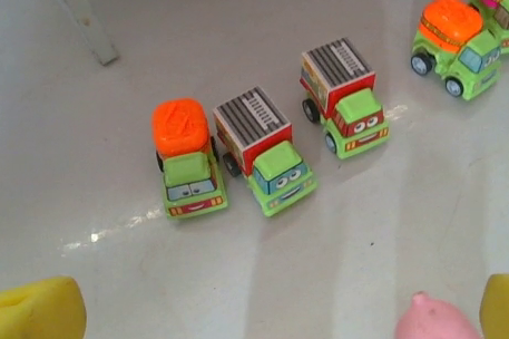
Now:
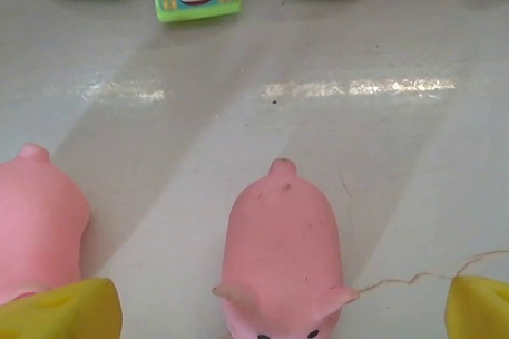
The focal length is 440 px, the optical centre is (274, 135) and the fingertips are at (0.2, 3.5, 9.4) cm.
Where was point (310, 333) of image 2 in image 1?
out of view
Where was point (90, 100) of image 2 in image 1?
[247, 296]
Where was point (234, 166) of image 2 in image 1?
[369, 303]
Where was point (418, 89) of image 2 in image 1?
[459, 194]
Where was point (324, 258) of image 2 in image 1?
out of view
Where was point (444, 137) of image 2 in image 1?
[493, 222]
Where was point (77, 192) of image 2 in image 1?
out of view
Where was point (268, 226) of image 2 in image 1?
out of view
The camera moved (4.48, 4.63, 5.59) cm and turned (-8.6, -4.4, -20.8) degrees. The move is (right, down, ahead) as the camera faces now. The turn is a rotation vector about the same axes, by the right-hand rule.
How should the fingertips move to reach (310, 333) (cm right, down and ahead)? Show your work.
Match in image 1: out of view, so can't triangulate
Depth by eye ≈ 10.0 cm
Right of the camera = (x − centre x) × depth ÷ focal length = (310 − 274) × 10.0 ÷ 440 = 0.8 cm
Down from the camera = (y − centre y) × depth ÷ focal length = (333 − 135) × 10.0 ÷ 440 = 4.5 cm
From the fingertips = (right, down, depth) − fingertips = (0.8, 4.5, 10.0) − (0.2, 3.5, 9.4) = (0.6, 1.0, 0.6) cm
Would the fingertips close on that exact spot? maybe
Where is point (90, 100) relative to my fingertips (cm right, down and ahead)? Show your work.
Match in image 1: (247, 296)
Lens distortion: small
With the camera's turn undone = (247, 296) rotated by (8.6, 4.4, 20.8) degrees = (239, 212)
Disparity in x = 239 − 90 = 149 px
Pixels from centre = 239 − 274 = -35 px
Depth = (focal length × move right − pixels from centre × move ahead) ÷ disparity = (440 × 4.48 − (-35) × 5.59) ÷ 149 = (1971.2 − (-195.65)) ÷ 149 = 2166.85 ÷ 149 = 14.5 cm
Right of the camera = (x − centre x) × depth ÷ focal length = (90 − 274) × 14.5 ÷ 440 = -6.1 cm
Down from the camera = (y − centre y) × depth ÷ focal length = (100 − 135) × 14.5 ÷ 440 = -1.2 cm
From the fingertips = (right, down, depth) − fingertips = (-6.1, -1.2, 14.5) − (0.2, 3.5, 9.4) = (-6.3, -4.7, 5.1) cm
Would the fingertips close on that exact spot? no
